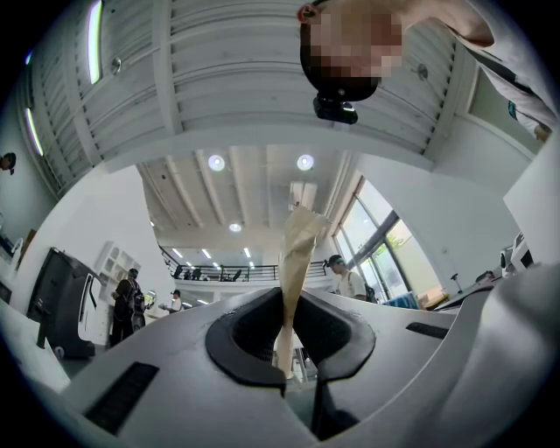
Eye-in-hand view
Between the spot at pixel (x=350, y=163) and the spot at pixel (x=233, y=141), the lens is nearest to the spot at pixel (x=233, y=141).
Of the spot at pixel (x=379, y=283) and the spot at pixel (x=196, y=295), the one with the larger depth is the spot at pixel (x=196, y=295).
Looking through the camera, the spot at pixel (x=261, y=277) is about 18.6 ft away.
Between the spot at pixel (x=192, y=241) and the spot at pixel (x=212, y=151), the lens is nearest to the spot at pixel (x=212, y=151).
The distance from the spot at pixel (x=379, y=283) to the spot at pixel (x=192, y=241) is 26.1 ft.
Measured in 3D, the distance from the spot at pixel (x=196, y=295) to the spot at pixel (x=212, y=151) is 20.1 ft.
